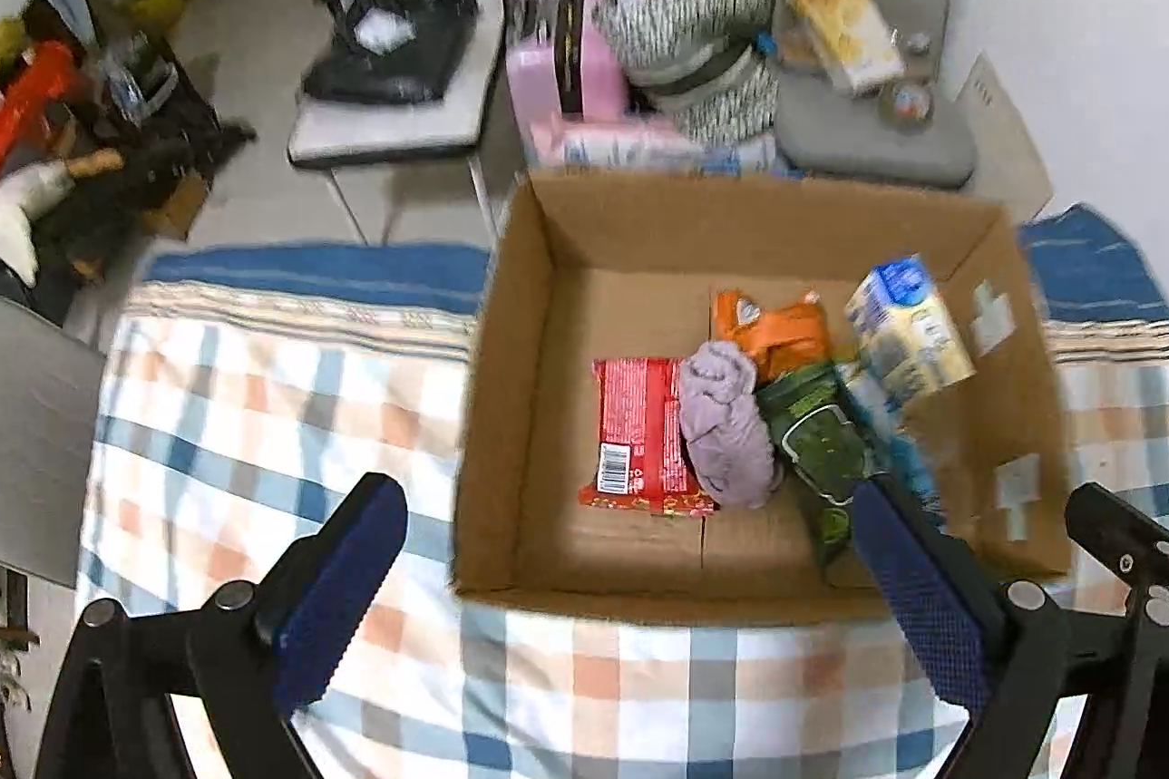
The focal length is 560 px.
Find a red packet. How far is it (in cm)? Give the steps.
Position in the image: (636, 433)
Edges: (646, 511), (662, 357)
Size in pixels = √((662 − 646)² + (511 − 357)²) = 155 px
Actual size ≈ 10.2 cm
Depth = focal length × actual size / size in pixels = 560 × 10.2 / 155 = 36.9 cm
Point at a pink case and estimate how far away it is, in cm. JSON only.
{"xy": [567, 60], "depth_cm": 97.8}
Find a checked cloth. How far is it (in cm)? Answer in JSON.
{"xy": [621, 740], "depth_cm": 28.5}
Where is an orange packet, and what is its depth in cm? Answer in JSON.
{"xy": [775, 323], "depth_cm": 36.0}
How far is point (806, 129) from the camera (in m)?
0.96
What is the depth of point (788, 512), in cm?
35.2
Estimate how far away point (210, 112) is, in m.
1.41
